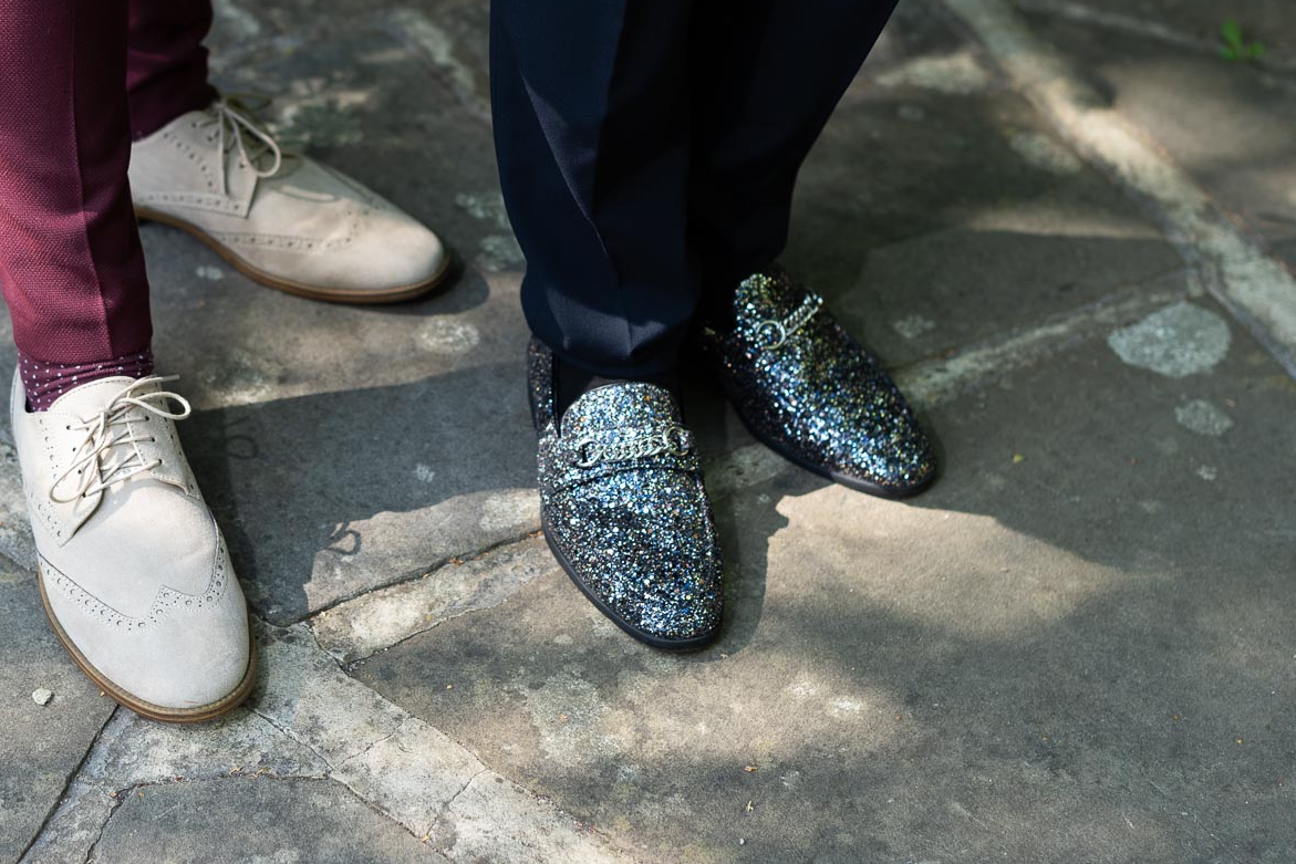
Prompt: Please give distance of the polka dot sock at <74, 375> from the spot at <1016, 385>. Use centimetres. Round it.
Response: It comes to 56cm.

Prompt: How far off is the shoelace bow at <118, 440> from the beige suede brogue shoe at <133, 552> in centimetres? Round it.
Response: approx 6cm

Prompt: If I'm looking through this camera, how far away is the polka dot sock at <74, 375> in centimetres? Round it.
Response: Looks like 120cm.

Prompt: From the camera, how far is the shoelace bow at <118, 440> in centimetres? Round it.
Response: Around 119cm.

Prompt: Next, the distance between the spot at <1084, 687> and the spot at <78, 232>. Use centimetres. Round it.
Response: Straight line: 57cm.

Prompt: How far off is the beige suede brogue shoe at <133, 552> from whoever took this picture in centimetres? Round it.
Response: Somewhere near 117cm.

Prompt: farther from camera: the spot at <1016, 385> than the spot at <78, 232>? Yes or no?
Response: Yes

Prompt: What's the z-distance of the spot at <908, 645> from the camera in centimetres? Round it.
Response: It's about 122cm away.

